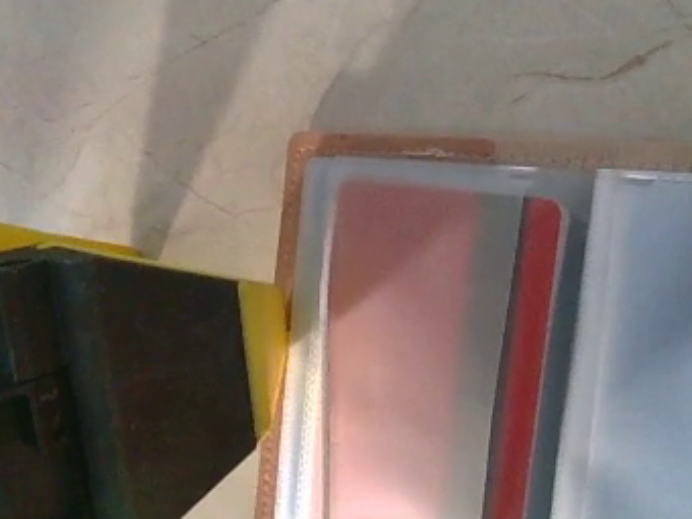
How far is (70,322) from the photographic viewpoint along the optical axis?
0.452 feet

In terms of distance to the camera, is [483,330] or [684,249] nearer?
[684,249]

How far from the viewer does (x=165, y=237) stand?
24.0 centimetres

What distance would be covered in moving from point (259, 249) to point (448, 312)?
0.231ft

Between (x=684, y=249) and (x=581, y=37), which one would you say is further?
(x=581, y=37)

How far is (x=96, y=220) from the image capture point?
0.268 m

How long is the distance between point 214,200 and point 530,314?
0.357 feet

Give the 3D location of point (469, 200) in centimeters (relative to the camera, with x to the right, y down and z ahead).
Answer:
(2.3, -1.1, 15.3)

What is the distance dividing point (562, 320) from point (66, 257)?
0.087 meters

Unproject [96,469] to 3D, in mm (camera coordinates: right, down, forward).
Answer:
(-46, 39, 145)

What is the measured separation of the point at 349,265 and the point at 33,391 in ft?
0.233

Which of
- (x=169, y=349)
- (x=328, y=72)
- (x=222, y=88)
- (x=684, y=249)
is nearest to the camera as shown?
(x=684, y=249)

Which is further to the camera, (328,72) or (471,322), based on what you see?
(328,72)

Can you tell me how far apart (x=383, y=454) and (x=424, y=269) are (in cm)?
4.1

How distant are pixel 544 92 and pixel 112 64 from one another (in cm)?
15.7

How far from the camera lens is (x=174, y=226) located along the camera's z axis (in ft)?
0.778

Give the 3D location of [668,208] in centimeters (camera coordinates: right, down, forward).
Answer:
(5.0, -0.8, 12.8)

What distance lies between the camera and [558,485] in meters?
0.141

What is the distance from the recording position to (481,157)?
16.2 centimetres

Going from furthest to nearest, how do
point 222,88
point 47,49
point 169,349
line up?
point 47,49 → point 222,88 → point 169,349

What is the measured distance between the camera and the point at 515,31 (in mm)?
159

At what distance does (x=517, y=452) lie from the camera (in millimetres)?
146

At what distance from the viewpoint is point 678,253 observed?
0.415 feet
